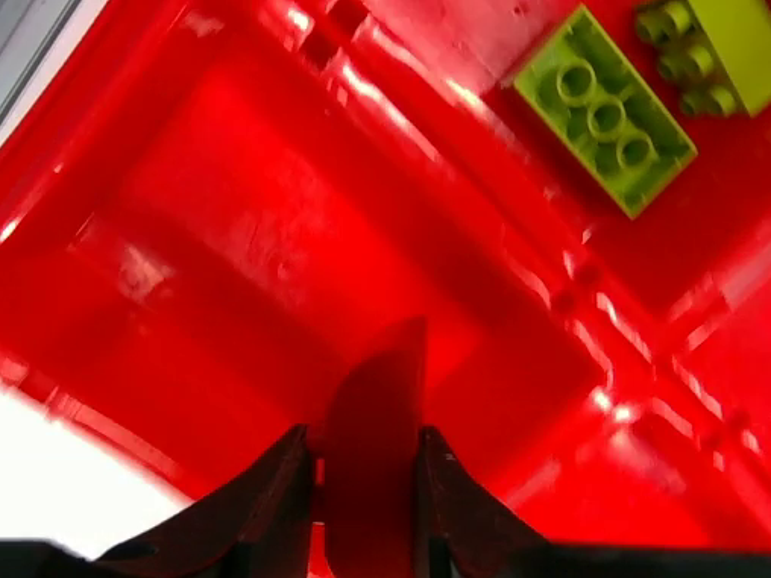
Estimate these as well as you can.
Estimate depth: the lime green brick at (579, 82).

Maybe 0.192 m.

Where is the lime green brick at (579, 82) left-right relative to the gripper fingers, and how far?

That's 0.070 m to the right.

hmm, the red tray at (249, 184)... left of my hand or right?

left

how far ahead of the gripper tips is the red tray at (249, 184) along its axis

The red tray at (249, 184): 0.104 m.

